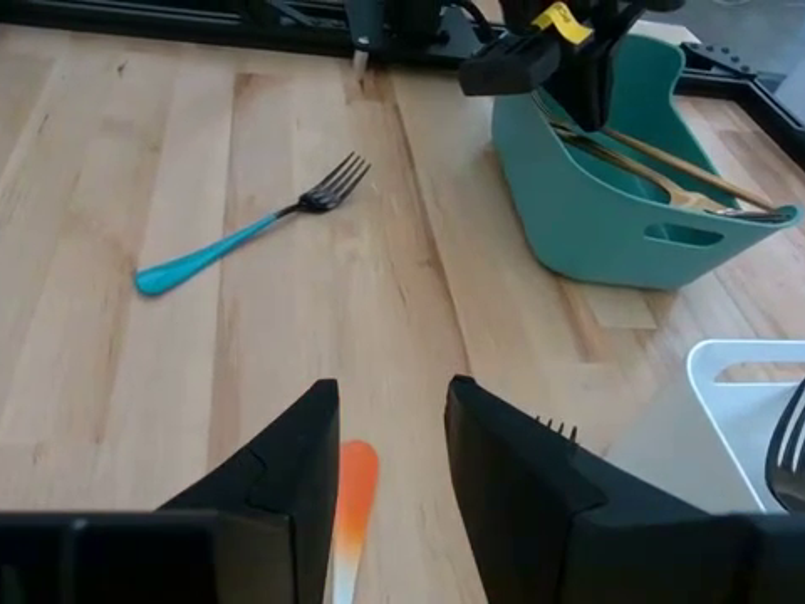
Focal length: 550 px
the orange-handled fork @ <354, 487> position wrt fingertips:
0.7 cm left, then 10.8 cm down, then 10.5 cm forward
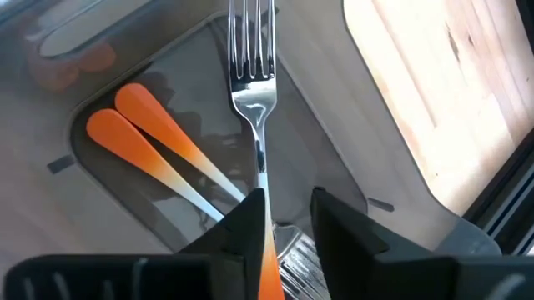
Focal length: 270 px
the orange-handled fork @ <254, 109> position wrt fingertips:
1.6 cm left, then 2.3 cm up, then 5.9 cm forward
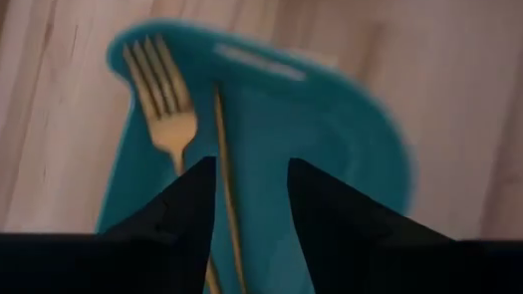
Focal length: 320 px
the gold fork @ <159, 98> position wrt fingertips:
4.5 cm left, then 1.0 cm up, then 6.1 cm forward
